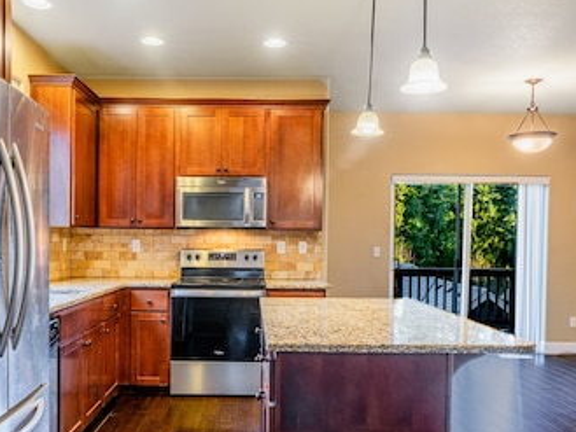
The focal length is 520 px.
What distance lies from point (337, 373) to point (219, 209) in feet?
9.19

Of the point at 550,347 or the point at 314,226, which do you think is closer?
the point at 314,226

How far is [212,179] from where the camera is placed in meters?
4.41

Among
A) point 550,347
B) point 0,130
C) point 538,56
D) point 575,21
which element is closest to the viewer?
point 0,130

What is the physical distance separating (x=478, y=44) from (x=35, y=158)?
10.9 ft

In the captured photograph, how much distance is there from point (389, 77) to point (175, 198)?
217 cm

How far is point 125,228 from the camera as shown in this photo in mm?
4498

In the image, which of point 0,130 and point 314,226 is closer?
point 0,130

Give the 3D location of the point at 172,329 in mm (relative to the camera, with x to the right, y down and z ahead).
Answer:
(-928, 908, 4031)

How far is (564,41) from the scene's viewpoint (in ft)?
13.1

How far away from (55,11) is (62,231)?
1814 mm

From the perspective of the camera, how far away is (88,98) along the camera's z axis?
420 cm

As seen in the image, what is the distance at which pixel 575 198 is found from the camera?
20.3ft

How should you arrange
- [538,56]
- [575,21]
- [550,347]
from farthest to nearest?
[550,347], [538,56], [575,21]

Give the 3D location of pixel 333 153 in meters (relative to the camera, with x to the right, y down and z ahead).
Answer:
(0.49, -0.69, 6.01)

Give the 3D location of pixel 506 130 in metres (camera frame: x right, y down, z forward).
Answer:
(2.42, -0.94, 6.17)

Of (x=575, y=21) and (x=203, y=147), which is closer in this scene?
(x=575, y=21)

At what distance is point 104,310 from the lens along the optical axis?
3.46 m

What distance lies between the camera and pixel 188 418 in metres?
3.50

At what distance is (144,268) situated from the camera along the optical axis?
4.65 m

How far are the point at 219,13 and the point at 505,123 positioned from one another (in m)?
3.97

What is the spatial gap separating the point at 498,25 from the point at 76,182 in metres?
3.17

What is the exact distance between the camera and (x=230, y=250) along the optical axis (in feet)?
15.2
